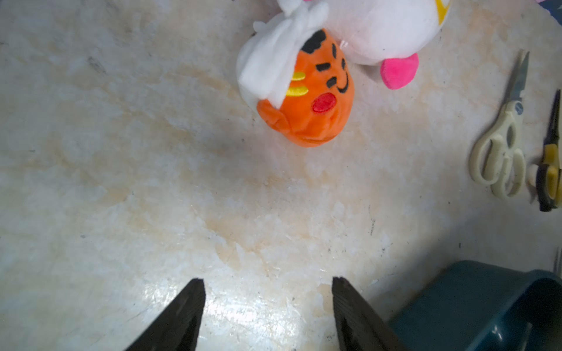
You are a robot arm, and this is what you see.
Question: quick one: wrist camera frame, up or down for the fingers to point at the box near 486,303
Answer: Down.

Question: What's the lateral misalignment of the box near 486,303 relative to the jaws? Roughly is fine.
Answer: Right by 182 mm.

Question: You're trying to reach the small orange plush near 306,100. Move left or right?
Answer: Right.

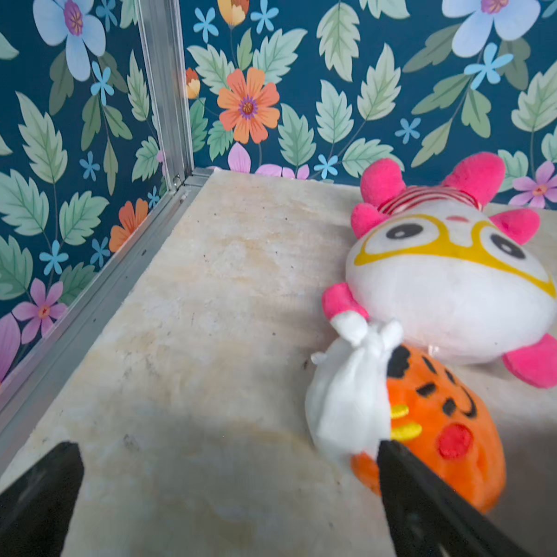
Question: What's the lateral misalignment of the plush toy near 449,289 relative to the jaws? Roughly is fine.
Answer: Right by 124 mm.

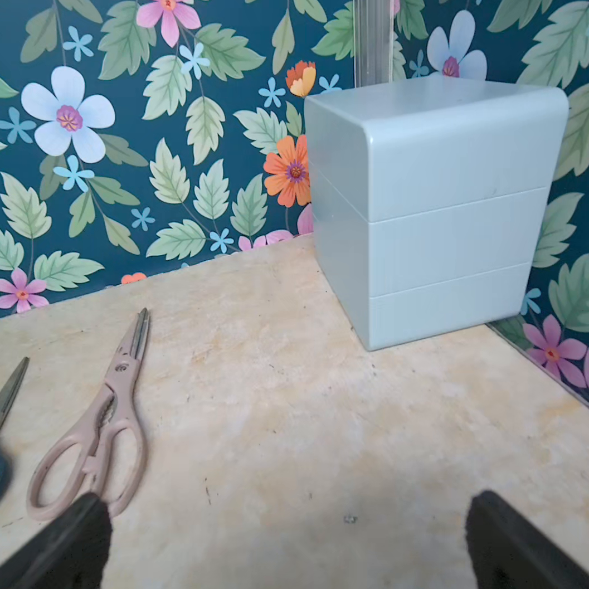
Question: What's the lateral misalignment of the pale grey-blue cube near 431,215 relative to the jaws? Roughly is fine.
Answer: Right by 113 mm.

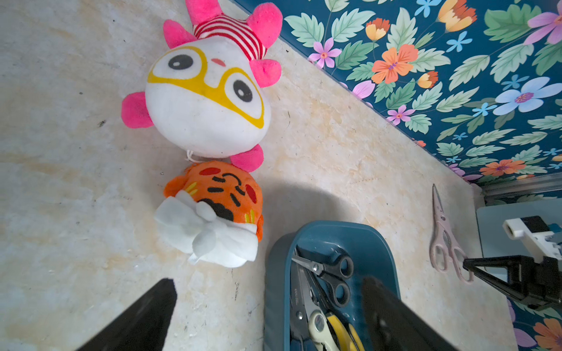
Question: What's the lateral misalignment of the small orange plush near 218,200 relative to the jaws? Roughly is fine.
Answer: Left by 46 mm.

